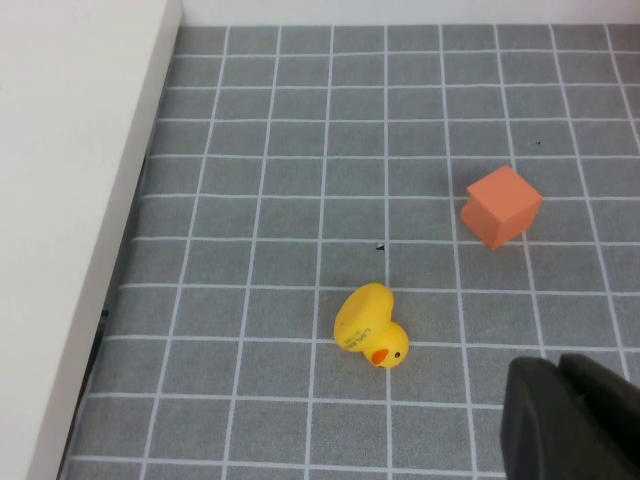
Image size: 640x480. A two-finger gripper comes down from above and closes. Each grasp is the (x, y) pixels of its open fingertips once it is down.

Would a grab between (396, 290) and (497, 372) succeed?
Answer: No

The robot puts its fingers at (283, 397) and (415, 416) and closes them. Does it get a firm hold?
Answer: No

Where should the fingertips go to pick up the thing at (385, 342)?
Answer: [[309, 321], [438, 348]]

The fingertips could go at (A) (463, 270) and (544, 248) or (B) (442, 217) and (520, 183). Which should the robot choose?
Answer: B

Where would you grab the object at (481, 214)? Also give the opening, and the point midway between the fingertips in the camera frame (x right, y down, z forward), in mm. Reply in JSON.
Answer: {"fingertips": [[472, 176], [544, 248]], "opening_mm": 78, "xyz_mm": [140, -28, 444]}

